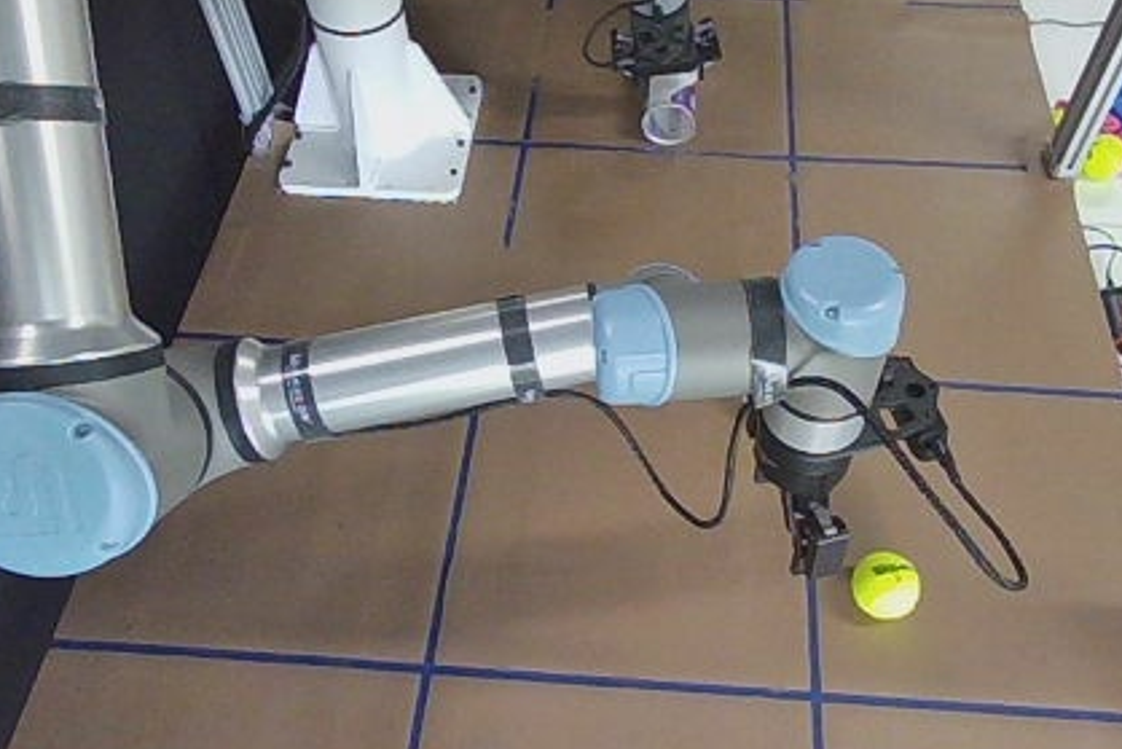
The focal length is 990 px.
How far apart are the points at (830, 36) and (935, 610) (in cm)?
100.2
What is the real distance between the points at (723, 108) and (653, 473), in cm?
65.4
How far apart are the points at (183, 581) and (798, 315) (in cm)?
79.2
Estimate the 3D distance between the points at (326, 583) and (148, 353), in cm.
52.4
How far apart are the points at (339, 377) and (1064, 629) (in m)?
0.792
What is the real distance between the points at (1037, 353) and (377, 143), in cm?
93.4
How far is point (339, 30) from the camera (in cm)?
128.3
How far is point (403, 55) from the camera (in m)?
1.337
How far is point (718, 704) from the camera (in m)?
1.001
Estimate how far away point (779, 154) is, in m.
1.467
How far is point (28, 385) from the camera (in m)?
0.562
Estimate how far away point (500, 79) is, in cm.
156.9
